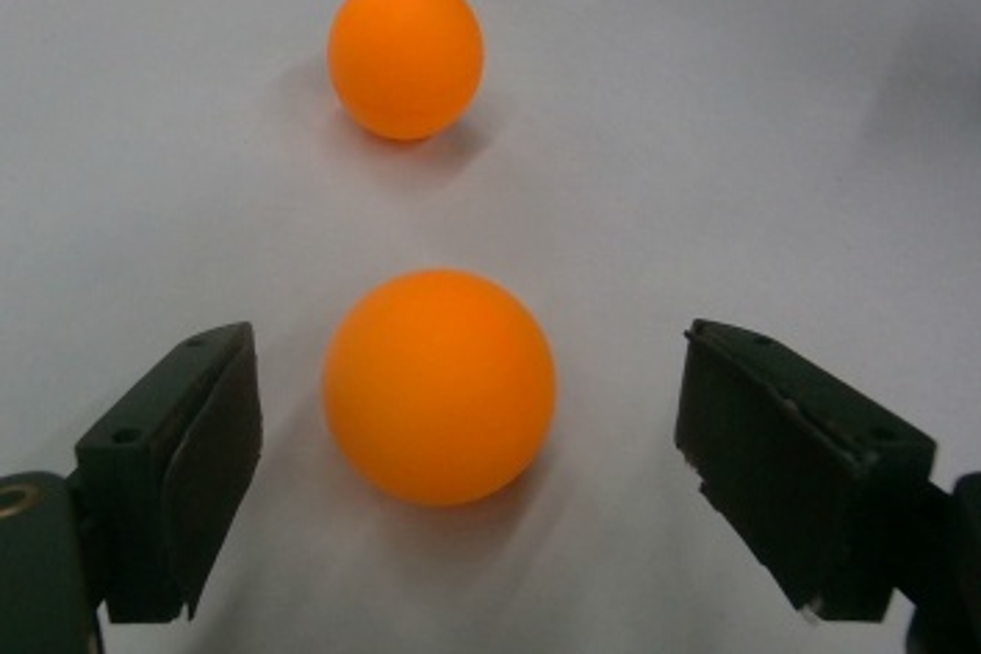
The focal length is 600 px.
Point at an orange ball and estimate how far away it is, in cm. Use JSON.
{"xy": [442, 372], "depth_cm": 8.9}
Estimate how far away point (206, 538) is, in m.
0.074
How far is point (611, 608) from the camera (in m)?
0.110
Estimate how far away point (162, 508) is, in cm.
6.3
